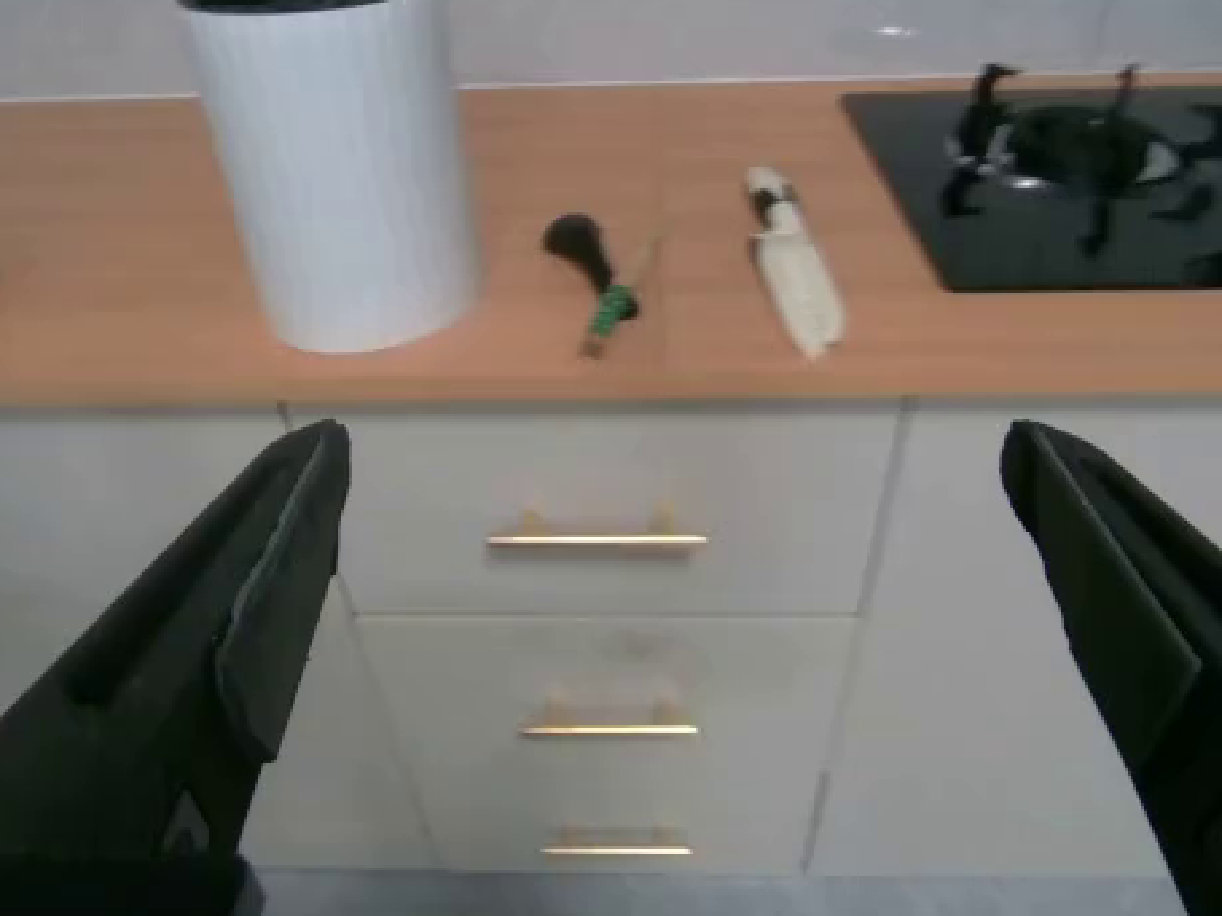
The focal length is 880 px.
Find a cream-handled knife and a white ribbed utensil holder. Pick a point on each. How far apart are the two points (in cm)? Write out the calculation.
Cream-handled knife: at (796, 261), depth ≈ 56.2 cm
White ribbed utensil holder: at (337, 162), depth ≈ 44.5 cm
Gap in the image plane ≈ 25.8 cm
Depth gap = 56.2 − 44.5 = 11.7 cm
Distance = √(gap in the image plane² + depth gap²) = √(25.8² + 11.7²) = 28.3 cm
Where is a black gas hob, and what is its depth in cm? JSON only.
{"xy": [1158, 159], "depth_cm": 67.7}
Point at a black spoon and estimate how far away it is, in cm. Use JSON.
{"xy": [578, 248], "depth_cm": 58.4}
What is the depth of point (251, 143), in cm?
43.5
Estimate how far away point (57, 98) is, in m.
0.96
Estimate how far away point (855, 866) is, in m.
0.90
